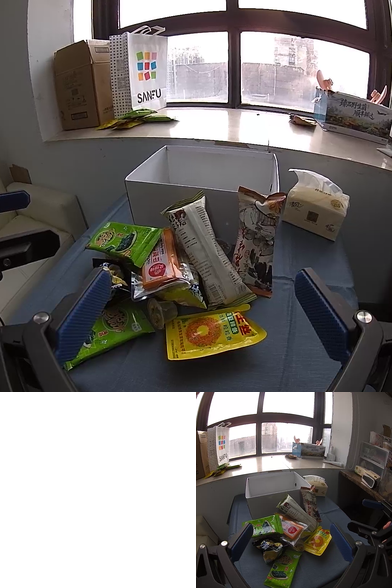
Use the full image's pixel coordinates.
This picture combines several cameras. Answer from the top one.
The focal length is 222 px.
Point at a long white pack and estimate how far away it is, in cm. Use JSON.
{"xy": [208, 250], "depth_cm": 31.2}
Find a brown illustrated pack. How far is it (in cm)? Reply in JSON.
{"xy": [255, 242], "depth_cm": 32.8}
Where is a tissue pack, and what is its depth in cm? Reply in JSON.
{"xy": [316, 207], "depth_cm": 41.1}
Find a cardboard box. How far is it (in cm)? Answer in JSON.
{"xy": [79, 85], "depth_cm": 71.9}
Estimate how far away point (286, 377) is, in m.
0.212
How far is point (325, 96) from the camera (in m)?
0.666
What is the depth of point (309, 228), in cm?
44.1
